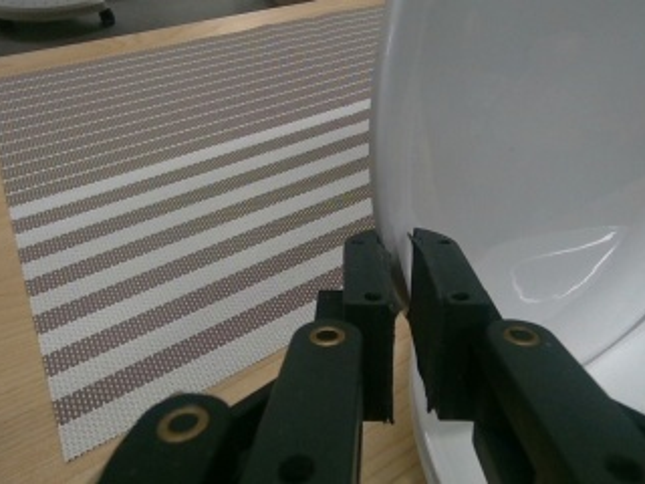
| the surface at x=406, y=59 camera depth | 0.098 meters. |
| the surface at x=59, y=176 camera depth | 0.263 meters. |
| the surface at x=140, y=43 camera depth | 0.379 meters. |
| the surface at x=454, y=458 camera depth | 0.138 meters. |
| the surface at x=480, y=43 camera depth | 0.121 meters. |
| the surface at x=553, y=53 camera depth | 0.140 meters. |
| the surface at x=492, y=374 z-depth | 0.066 meters. |
